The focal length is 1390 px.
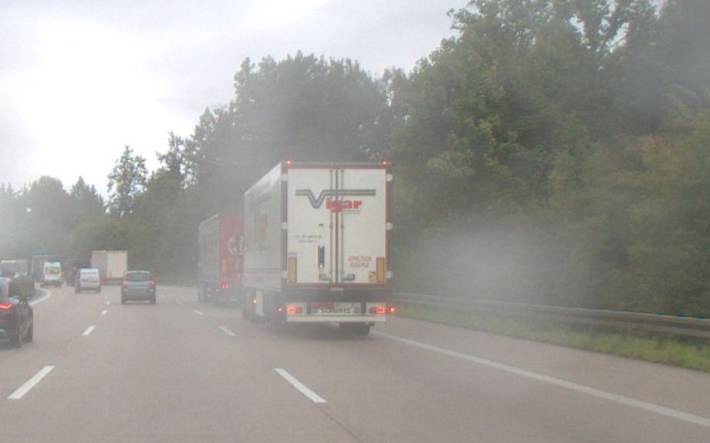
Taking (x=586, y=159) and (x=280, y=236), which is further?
(x=586, y=159)

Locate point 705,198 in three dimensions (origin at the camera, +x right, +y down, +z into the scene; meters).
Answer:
(8.09, -0.48, 33.69)

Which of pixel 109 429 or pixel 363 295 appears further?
pixel 363 295

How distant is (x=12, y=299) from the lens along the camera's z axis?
2567 centimetres

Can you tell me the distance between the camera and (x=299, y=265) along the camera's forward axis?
104ft

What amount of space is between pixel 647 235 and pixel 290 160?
36.4ft

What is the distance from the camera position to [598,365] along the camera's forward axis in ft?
77.5

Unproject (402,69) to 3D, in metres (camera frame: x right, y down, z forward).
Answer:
(1.04, -3.26, 31.78)

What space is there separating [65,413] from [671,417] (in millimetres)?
6504

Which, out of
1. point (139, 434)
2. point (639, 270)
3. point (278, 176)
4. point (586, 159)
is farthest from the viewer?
point (586, 159)

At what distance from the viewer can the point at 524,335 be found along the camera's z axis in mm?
31641

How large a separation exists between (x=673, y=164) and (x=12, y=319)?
16571 mm

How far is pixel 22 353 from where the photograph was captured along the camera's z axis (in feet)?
83.8

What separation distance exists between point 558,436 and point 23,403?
6281 millimetres

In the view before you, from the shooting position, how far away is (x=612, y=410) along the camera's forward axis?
53.1 ft

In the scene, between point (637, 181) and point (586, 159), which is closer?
point (637, 181)

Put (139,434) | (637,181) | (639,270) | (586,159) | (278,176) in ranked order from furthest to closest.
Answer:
1. (586,159)
2. (637,181)
3. (639,270)
4. (278,176)
5. (139,434)

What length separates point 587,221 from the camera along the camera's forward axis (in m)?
40.1

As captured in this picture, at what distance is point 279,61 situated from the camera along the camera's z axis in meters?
31.6

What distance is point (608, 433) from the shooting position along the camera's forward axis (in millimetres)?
13986

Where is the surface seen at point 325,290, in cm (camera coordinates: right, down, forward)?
(-67, 148, 3173)

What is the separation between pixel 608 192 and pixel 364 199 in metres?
11.6

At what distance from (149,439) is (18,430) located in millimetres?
1541
